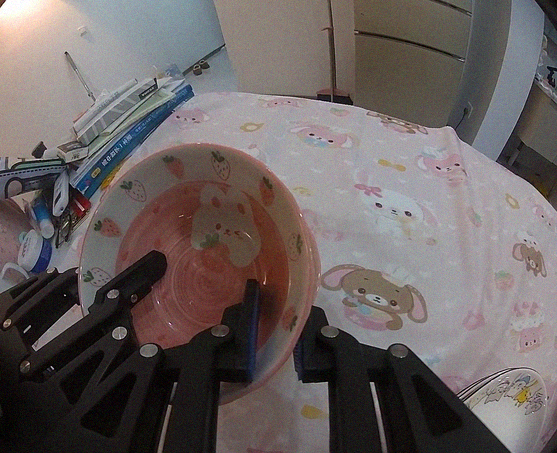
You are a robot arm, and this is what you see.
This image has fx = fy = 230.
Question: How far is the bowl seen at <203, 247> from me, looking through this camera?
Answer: 0.140 meters

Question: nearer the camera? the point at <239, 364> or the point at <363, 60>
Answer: the point at <239, 364>

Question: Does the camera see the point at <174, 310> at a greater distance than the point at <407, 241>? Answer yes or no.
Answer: no

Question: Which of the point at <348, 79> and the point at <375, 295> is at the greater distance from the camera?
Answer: the point at <348, 79>

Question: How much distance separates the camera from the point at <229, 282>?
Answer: 0.134 meters

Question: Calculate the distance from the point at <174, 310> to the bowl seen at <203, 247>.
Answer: 0.044 meters

